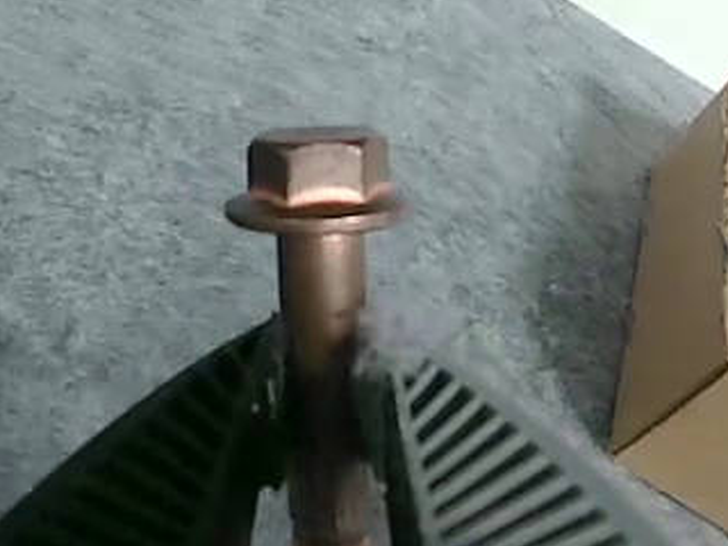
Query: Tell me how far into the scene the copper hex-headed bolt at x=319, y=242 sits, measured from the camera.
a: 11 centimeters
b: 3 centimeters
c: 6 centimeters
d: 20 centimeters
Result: a
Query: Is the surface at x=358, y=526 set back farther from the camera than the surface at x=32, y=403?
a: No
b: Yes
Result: a
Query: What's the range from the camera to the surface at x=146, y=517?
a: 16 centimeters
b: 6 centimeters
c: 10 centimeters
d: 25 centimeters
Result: c
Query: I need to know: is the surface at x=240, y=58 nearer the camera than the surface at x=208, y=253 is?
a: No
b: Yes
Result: a
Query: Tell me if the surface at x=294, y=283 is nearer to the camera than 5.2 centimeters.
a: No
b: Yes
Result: a
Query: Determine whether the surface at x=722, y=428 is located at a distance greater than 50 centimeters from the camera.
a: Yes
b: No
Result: b
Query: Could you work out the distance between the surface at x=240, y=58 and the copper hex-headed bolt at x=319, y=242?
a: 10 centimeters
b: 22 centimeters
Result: b
